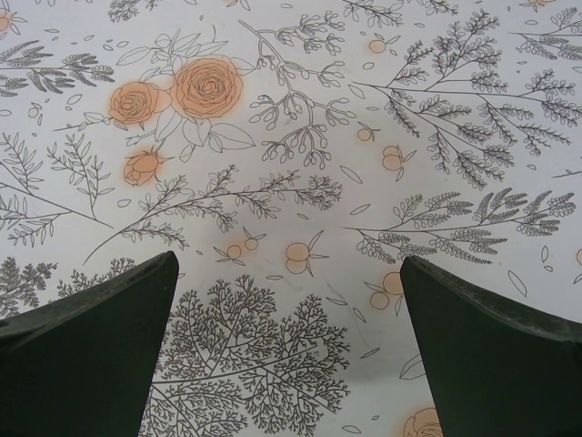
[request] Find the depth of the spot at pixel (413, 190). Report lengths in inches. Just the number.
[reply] 7.0
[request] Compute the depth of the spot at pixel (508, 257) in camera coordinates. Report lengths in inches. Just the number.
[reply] 6.6
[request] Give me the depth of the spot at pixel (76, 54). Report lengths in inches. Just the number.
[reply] 8.1
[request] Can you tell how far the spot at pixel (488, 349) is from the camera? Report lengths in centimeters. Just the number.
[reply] 8.3
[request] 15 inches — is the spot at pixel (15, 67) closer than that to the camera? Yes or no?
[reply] yes
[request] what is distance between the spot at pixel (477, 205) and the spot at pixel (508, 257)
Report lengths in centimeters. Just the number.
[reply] 2.8
